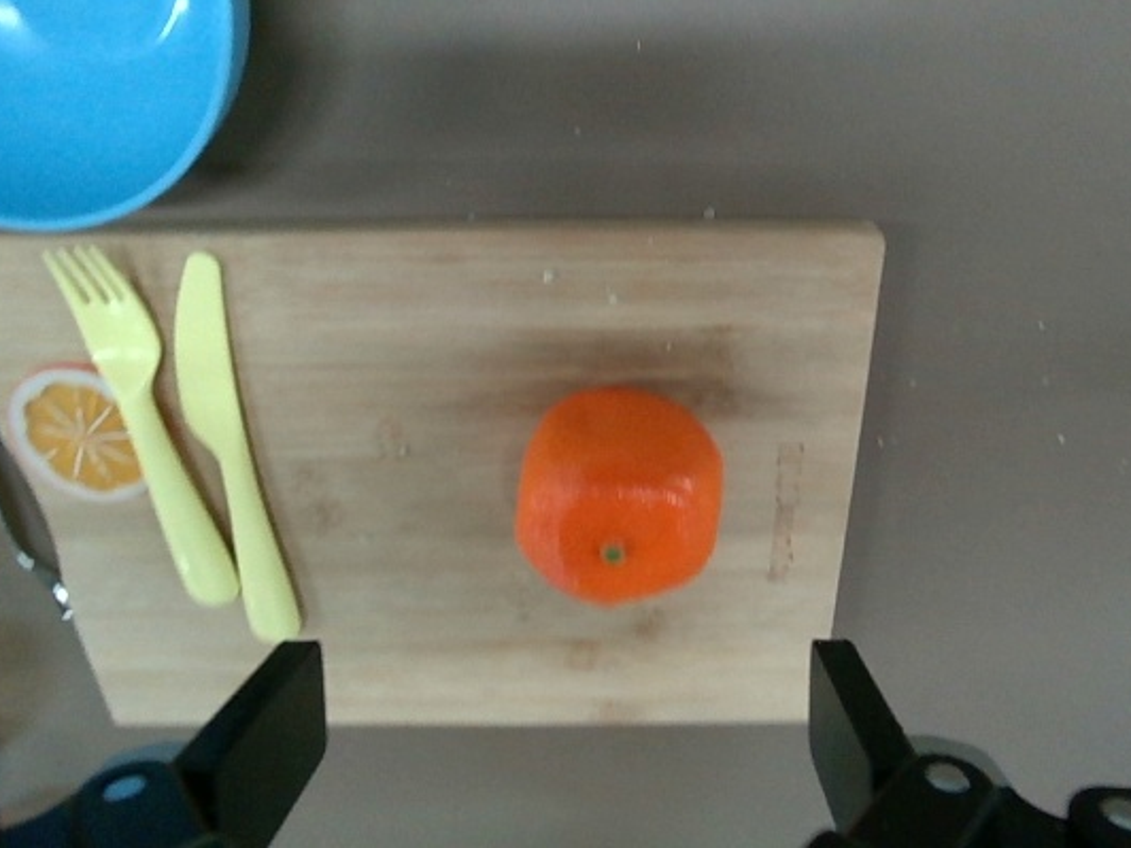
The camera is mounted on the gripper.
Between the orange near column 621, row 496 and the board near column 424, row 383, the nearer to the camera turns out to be the orange.
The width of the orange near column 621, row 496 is 6.9 cm.
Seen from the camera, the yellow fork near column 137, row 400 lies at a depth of 29.8 cm.
